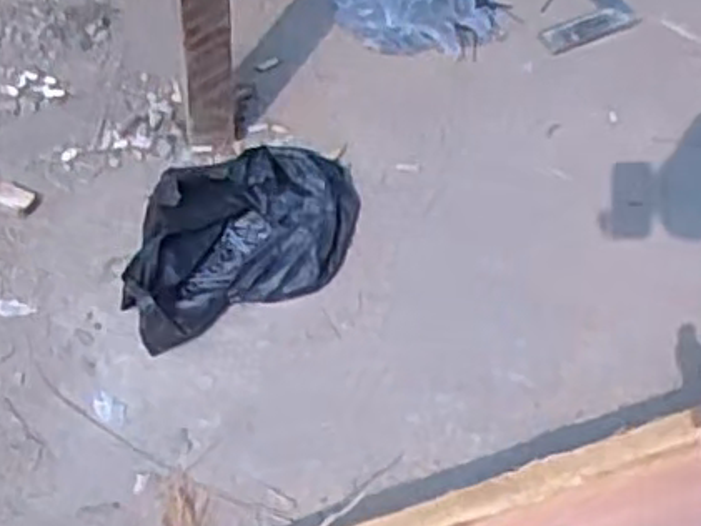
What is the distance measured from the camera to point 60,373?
106.3 centimetres

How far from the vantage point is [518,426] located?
1099mm

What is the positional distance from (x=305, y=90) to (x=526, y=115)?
0.293m

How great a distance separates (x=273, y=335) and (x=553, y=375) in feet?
1.041

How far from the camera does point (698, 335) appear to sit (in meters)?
1.203

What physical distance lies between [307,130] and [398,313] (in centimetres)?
28.4

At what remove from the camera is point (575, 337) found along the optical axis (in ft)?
3.904

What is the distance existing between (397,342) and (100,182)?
41.1 centimetres

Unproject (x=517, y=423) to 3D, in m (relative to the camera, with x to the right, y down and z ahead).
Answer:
(0.178, 0.174, 1.101)

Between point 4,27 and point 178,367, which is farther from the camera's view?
point 4,27

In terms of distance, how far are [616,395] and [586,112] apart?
1.380ft

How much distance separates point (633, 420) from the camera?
3.676ft

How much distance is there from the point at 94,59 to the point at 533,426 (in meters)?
0.736

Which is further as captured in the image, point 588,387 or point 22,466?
point 588,387

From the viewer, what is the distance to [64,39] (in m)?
1.348

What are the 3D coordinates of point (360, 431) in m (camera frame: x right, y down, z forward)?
(0.010, 0.180, 1.070)

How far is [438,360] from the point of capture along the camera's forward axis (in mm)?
1138

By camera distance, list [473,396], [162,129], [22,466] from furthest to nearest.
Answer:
[162,129]
[473,396]
[22,466]

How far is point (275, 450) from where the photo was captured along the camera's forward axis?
1042mm

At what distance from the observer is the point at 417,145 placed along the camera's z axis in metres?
1.311

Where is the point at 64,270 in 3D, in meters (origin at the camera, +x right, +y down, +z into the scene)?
(-0.327, 0.009, 1.138)

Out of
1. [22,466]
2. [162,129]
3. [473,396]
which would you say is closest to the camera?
[22,466]

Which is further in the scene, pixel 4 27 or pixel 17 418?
pixel 4 27
